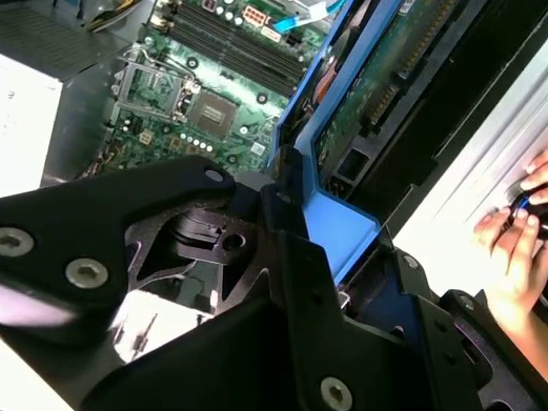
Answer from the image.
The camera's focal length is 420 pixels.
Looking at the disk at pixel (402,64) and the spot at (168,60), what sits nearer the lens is the disk at pixel (402,64).
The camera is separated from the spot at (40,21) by 35.3 centimeters.
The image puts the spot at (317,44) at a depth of 39.7 centimeters.
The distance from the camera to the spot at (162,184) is 9.7 centimeters.
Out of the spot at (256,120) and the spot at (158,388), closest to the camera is the spot at (158,388).
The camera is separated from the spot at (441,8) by 11.2 centimeters.
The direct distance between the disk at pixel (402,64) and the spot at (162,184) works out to 7.5 centimeters.
